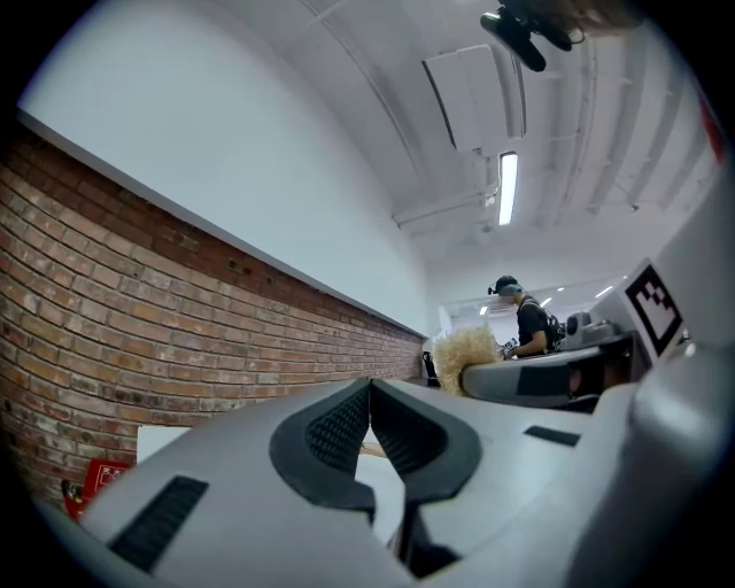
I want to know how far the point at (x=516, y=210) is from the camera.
~94.8 inches
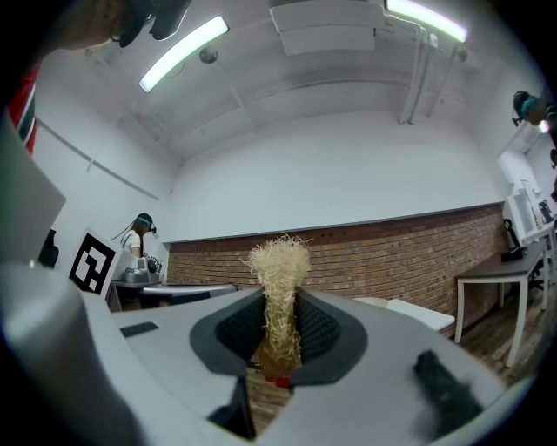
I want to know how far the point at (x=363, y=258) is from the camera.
~41.6 inches
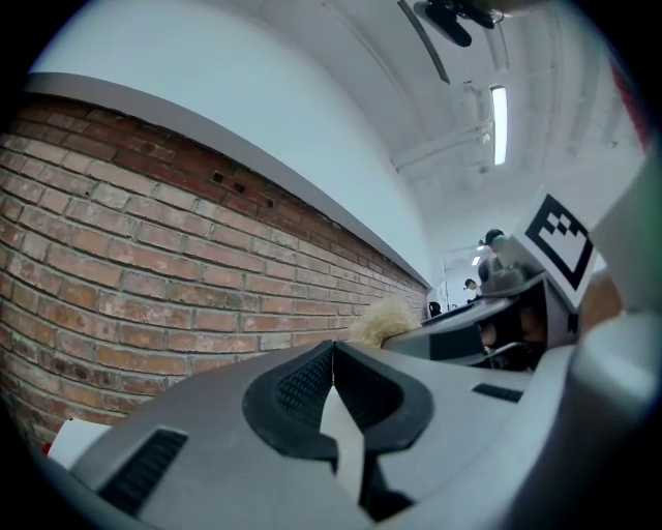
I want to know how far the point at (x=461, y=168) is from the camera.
~76.7 inches
